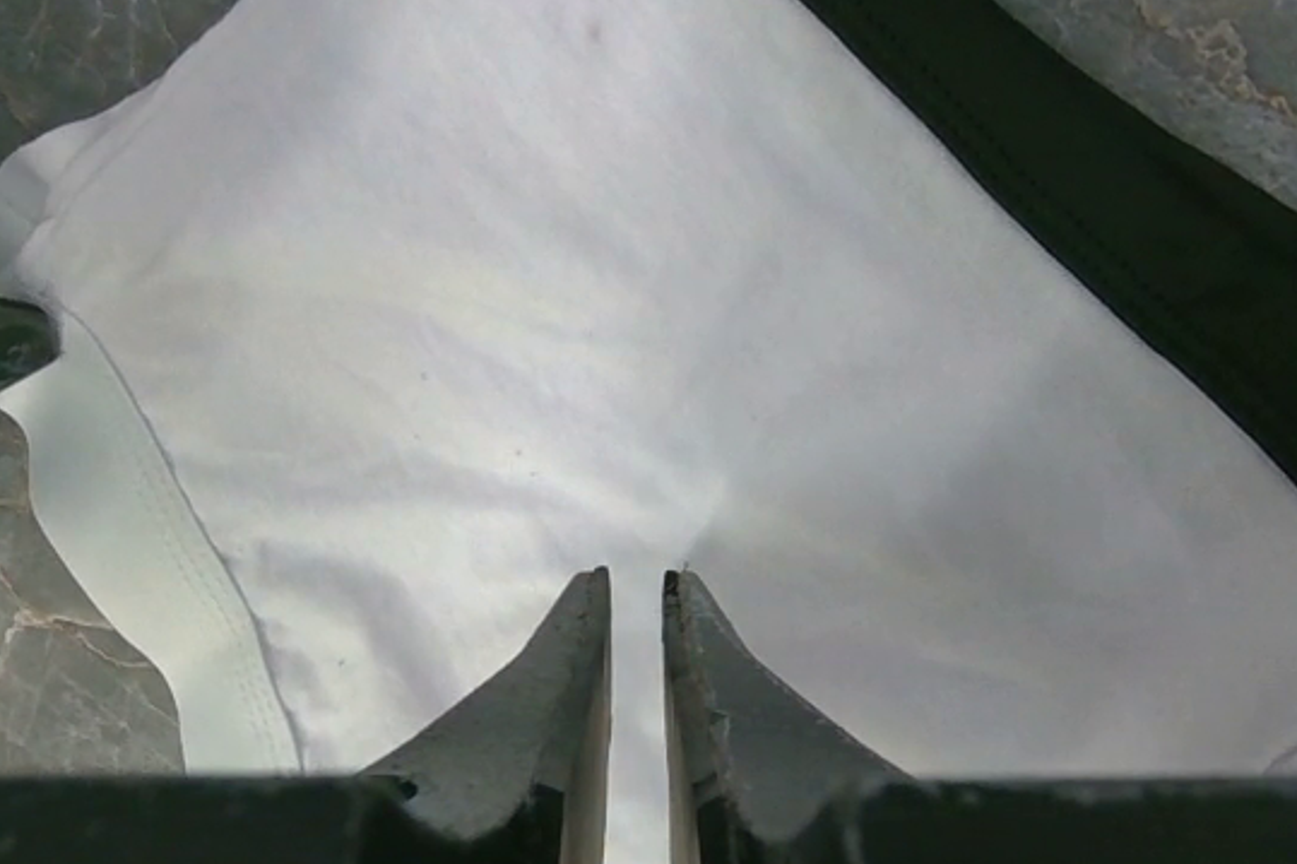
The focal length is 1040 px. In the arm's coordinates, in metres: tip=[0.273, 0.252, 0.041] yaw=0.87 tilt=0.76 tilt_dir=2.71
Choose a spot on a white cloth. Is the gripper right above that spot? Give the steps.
White cloth: pixel (549, 292)
Spot straight below the gripper: (677, 549)
Offset right in the image ≈ -0.021 m
Offset up in the image ≈ 0.042 m
Image right, in the arm's axes = (cos(yaw), sin(yaw)) = (cos(0.87), sin(0.87)) = (0.645, 0.764)
Image up, in the arm's axes = (-sin(yaw), cos(yaw)) = (-0.764, 0.645)
Move = offset right * image right + offset up * image up = -0.021 * (0.645, 0.764) + 0.042 * (-0.764, 0.645) = (-0.046, 0.011) m
New position = tip + move = (0.273, 0.252) + (-0.046, 0.011) = (0.227, 0.263) m
Length of the move = sqrt((-0.046)^2 + 0.011^2) = 0.047 m
Lined up (within 0.02 m)? 0.047 >= 0.02, so no
